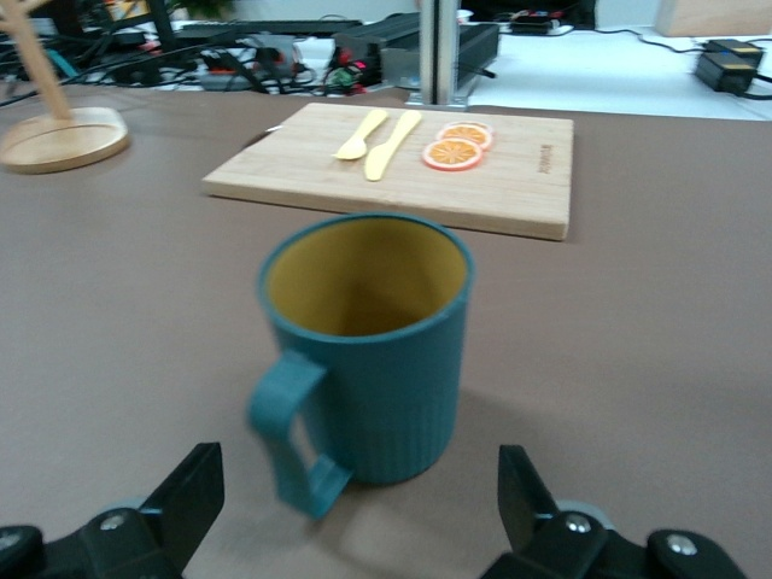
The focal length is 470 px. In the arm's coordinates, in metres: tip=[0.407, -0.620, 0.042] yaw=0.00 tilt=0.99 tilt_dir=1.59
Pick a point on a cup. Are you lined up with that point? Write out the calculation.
Cup: at (367, 350)
Spot straight below the gripper: (369, 535)
Gap right in the picture ≈ 0.005 m
Gap up in the picture ≈ 0.018 m
Picture right, in the arm's axes = (cos(yaw), sin(yaw)) = (cos(0.00), sin(0.00)) = (1.000, 0.000)
Picture up, in the arm's axes = (-sin(yaw), cos(yaw)) = (0.000, 1.000)
Move = gap right × picture right + gap up × picture up = 0.005 × (1.000, 0.000) + 0.018 × (0.000, 1.000) = (0.005, 0.018) m
Target = tip + move = (0.407, -0.620) + (0.005, 0.018) = (0.412, -0.602) m
Distance to move = √(0.005² + 0.018²) = 0.019 m
Lined up (within 0.02 m)? 0.019 < 0.02, so yes
